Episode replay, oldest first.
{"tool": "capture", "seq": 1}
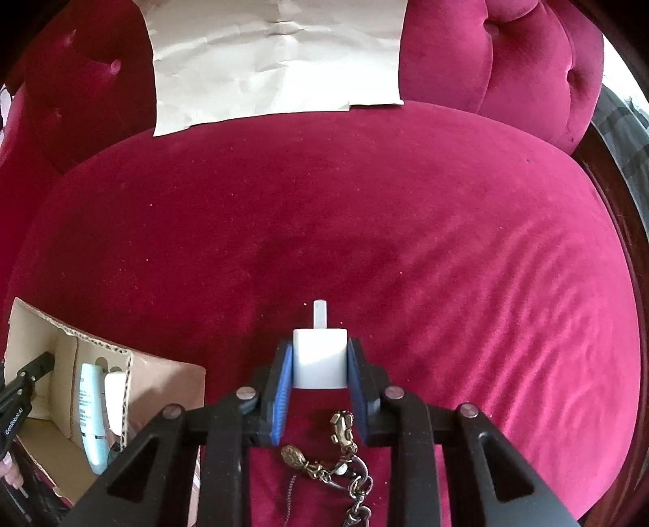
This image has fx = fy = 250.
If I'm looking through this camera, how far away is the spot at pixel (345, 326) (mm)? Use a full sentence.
The distance from the camera to the spot at pixel (345, 326) is 142 mm.
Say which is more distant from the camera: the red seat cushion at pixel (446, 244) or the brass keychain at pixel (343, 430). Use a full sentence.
Between the brass keychain at pixel (343, 430) and the red seat cushion at pixel (446, 244), the one that lies farther from the camera is the red seat cushion.
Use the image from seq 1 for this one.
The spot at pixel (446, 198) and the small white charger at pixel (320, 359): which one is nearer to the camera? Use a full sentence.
Weighing the spot at pixel (446, 198) against the small white charger at pixel (320, 359) for camera distance, the nearer is the small white charger at pixel (320, 359).
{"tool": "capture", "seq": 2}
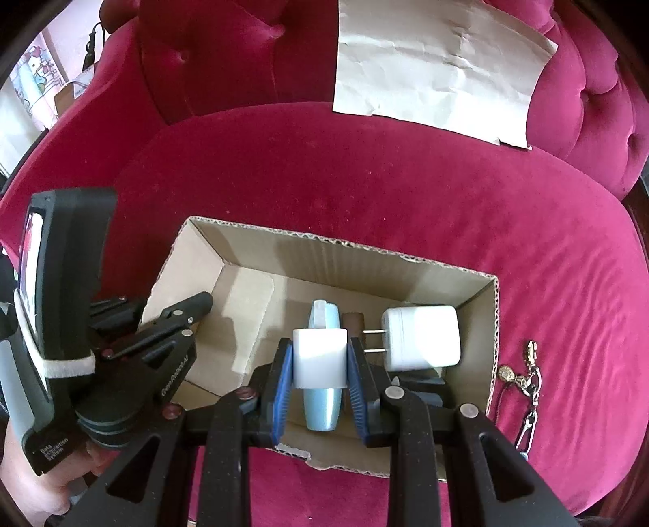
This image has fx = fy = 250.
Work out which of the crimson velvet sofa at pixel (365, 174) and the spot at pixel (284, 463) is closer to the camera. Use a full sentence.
Between the crimson velvet sofa at pixel (365, 174) and the spot at pixel (284, 463), the one that comes first in depth is the spot at pixel (284, 463).
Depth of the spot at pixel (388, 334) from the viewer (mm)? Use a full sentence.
In this image, the depth of the spot at pixel (388, 334) is roughly 150 mm.
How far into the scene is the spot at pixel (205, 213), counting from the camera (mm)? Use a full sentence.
The camera sees the spot at pixel (205, 213) at a depth of 240 mm.
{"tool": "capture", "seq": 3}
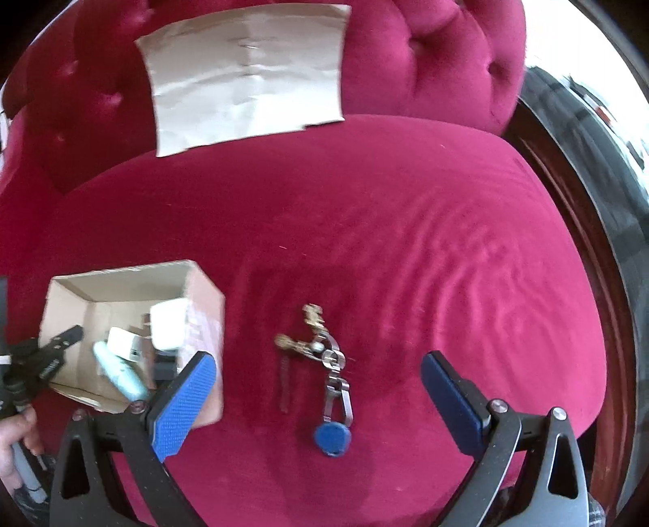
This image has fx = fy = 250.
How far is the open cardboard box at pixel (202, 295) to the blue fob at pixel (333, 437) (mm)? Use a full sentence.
As the crow flies, the open cardboard box at pixel (202, 295) to the blue fob at pixel (333, 437) is 149 mm.
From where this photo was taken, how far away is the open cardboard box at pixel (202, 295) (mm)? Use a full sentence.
From the viewpoint of this photo, the open cardboard box at pixel (202, 295) is 175 mm away.
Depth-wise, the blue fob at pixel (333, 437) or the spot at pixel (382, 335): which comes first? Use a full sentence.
Looking at the blue fob at pixel (333, 437) and the spot at pixel (382, 335), the camera sits closer to the blue fob at pixel (333, 437).
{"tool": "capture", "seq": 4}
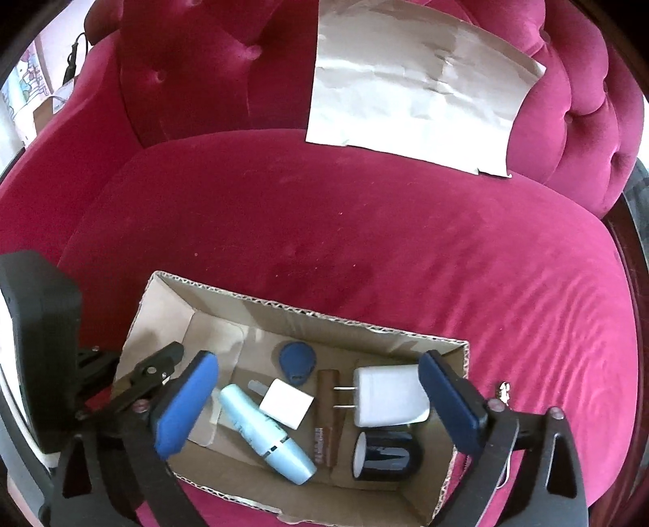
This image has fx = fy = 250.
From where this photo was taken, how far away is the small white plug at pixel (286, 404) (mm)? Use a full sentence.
By my estimate, the small white plug at pixel (286, 404) is 148 mm from the camera.
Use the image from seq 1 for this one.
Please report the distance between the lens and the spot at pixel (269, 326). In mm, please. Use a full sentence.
The distance from the camera to the spot at pixel (269, 326) is 144 mm.
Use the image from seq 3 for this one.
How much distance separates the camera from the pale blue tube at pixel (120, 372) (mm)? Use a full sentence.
The distance from the camera to the pale blue tube at pixel (120, 372) comes out to 161 mm.
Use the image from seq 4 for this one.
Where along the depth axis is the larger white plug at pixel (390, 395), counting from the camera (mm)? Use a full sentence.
The larger white plug at pixel (390, 395) appears at a camera distance of 145 mm.
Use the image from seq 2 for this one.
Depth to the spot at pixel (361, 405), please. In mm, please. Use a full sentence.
The spot at pixel (361, 405) has a depth from the camera of 75 mm.
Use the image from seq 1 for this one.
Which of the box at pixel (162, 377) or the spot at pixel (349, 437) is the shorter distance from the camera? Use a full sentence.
Of the box at pixel (162, 377) and the spot at pixel (349, 437), nearest the camera position is the box at pixel (162, 377).
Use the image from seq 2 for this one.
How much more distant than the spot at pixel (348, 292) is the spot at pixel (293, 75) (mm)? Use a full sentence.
The distance from the camera to the spot at pixel (293, 75) minus the distance to the spot at pixel (348, 292) comes out to 98 mm.
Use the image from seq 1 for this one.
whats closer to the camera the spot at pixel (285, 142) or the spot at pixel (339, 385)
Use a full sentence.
Of the spot at pixel (285, 142) and the spot at pixel (339, 385), the lower depth value goes to the spot at pixel (339, 385).
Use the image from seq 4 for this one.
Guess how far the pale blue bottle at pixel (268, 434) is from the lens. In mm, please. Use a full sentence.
By my estimate, the pale blue bottle at pixel (268, 434) is 140 mm from the camera.
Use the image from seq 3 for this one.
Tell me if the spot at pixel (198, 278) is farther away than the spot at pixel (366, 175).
no
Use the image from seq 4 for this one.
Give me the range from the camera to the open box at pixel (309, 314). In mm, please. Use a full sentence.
Along the camera's viewing axis, the open box at pixel (309, 314) is 135 mm out.
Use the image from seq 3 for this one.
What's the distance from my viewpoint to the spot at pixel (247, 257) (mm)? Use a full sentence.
In camera coordinates, the spot at pixel (247, 257) has a depth of 237 mm.
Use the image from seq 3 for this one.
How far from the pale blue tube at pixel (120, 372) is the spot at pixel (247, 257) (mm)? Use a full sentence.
The vector from the spot at pixel (247, 257) to the pale blue tube at pixel (120, 372) has a length of 171 mm.
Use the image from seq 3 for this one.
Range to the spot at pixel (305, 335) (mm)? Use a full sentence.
Seen from the camera, the spot at pixel (305, 335) lies at a depth of 209 mm.
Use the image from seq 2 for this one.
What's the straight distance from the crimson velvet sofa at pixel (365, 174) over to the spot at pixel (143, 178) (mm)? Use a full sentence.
Taking depth into account, the crimson velvet sofa at pixel (365, 174) and the spot at pixel (143, 178) are 325 mm apart.
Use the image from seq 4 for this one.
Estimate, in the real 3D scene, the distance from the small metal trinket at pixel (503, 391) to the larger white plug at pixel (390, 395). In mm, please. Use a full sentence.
The small metal trinket at pixel (503, 391) and the larger white plug at pixel (390, 395) sit about 121 mm from each other.
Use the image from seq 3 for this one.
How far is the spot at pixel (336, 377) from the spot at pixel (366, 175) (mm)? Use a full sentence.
Going straight from the spot at pixel (336, 377) to the spot at pixel (366, 175) covers 228 mm.
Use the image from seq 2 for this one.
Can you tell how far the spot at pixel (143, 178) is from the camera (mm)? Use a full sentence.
The camera sees the spot at pixel (143, 178) at a depth of 287 mm.
